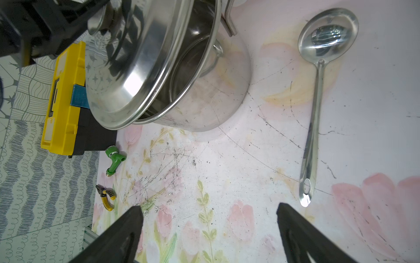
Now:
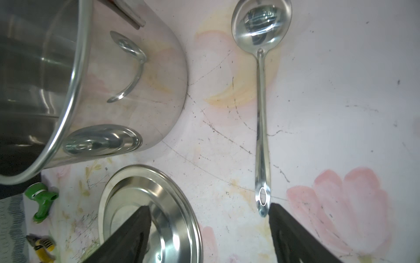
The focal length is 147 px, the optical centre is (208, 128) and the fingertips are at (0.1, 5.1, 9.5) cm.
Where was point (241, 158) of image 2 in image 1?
[289, 150]
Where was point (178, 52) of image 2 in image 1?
[246, 57]
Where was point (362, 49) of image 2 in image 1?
out of view
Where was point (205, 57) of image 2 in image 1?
[268, 63]
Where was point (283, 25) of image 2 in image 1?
[347, 41]
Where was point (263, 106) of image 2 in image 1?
[317, 108]
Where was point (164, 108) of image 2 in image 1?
[226, 99]
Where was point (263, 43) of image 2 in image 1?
[325, 55]
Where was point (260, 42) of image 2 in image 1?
[323, 54]
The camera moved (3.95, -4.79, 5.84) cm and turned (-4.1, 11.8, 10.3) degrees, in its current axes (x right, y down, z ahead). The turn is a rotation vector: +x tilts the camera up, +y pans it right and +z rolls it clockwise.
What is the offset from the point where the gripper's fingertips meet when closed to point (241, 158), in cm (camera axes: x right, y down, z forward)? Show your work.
Match in image 1: (289, 150)
Lens distortion: small
With the camera's turn undone = (289, 150) rotated by (4.1, -11.8, -10.3) degrees = (254, 127)
Disparity in y = 127 − 158 = -31 px
Pixels from centre = 127 − 128 = -1 px
Depth = (focal length × move down − pixels from centre × move ahead) ÷ disparity = (147 × (-4.79) − (-1) × 5.84) ÷ (-31) = (-704.13 − (-5.84)) ÷ (-31) = -698.29 ÷ (-31) = 22.5 cm
Right of the camera ≈ 5.1 cm
Down from the camera ≈ 4.2 cm
From the fingertips = (right, down, depth) − fingertips = (5.1, 4.2, 22.5) − (0.1, 5.1, 9.5) = (5.0, -0.9, 13.0) cm
Between the fingers? no
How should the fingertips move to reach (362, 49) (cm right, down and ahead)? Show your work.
Match in image 1: out of view, so can't triangulate
Depth by eye ≈ 17.7 cm
Right of the camera ≈ 18.7 cm
Down from the camera ≈ -8.8 cm
From the fingertips = (right, down, depth) − fingertips = (18.7, -8.8, 17.7) − (0.1, 5.1, 9.5) = (18.6, -13.9, 8.2) cm
Between the fingers? no
